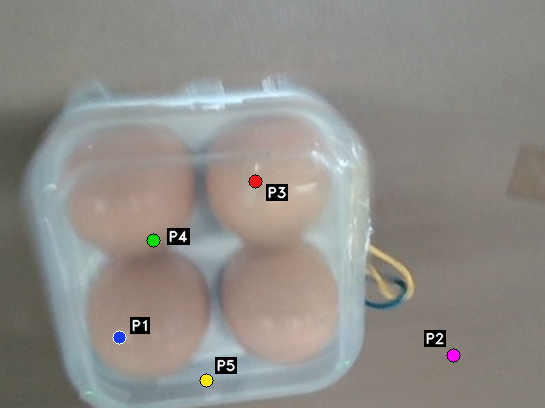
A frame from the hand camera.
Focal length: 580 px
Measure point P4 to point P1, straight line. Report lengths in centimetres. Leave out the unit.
3.7
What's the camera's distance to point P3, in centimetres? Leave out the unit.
17.9
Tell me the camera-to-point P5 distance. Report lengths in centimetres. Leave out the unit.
20.3
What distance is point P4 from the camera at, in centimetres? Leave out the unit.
18.0
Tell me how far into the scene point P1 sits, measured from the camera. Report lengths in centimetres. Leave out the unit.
18.9
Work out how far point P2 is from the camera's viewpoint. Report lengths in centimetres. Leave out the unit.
26.8
